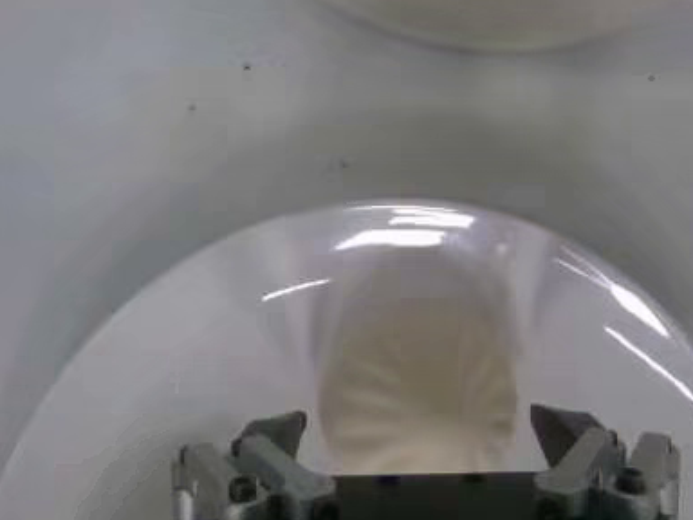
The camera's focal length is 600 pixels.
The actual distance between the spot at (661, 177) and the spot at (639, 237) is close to 3.1 cm.
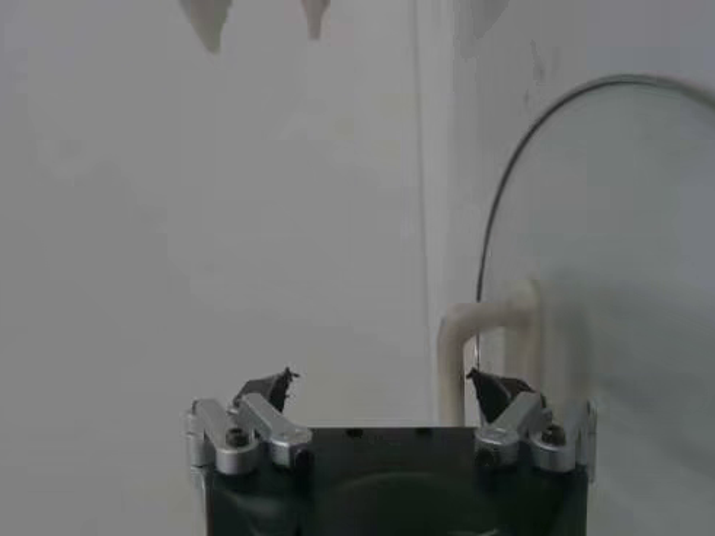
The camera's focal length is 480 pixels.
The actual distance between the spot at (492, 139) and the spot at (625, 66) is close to 14.7 cm.
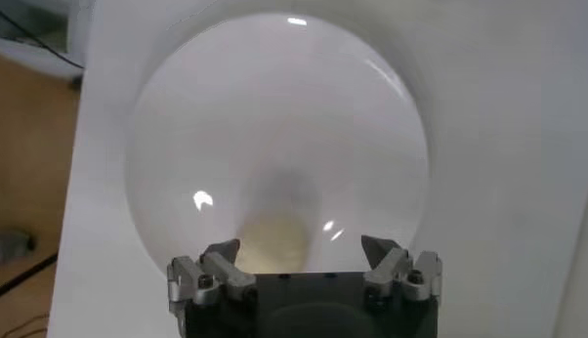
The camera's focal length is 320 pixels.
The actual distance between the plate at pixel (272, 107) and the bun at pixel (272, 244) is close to 14.9 cm.
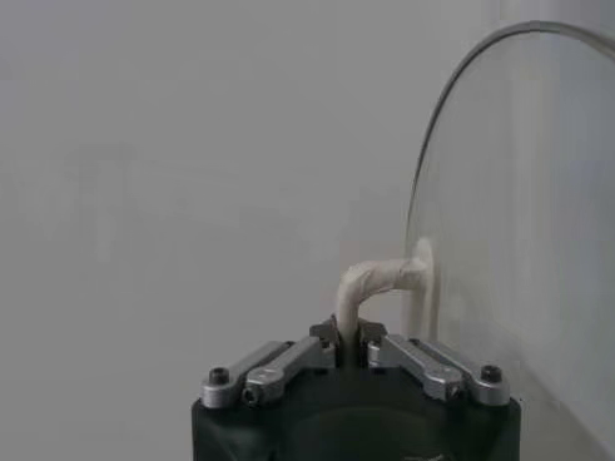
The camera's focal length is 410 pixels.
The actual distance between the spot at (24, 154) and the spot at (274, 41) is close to 38.1 cm.
